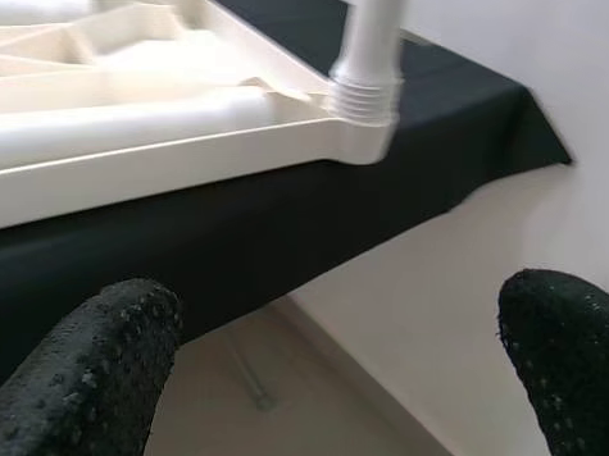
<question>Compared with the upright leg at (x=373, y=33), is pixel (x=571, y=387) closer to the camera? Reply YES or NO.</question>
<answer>YES</answer>
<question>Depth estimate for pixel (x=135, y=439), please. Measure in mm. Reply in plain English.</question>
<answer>Relative to the camera, pixel (x=135, y=439) sits at a depth of 78 millimetres.</answer>
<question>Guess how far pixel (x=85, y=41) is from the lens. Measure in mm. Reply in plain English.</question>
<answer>Measured from the camera, pixel (x=85, y=41) is 456 millimetres away.</answer>
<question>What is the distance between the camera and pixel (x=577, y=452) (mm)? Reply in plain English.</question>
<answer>The depth of pixel (x=577, y=452) is 75 millimetres.</answer>
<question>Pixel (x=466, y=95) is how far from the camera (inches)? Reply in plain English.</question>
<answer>Along the camera's viewing axis, pixel (x=466, y=95) is 22.2 inches out.</answer>
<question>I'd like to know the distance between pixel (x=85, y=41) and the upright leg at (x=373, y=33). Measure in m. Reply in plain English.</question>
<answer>As the crow flies, pixel (x=85, y=41) to the upright leg at (x=373, y=33) is 0.248 metres.</answer>
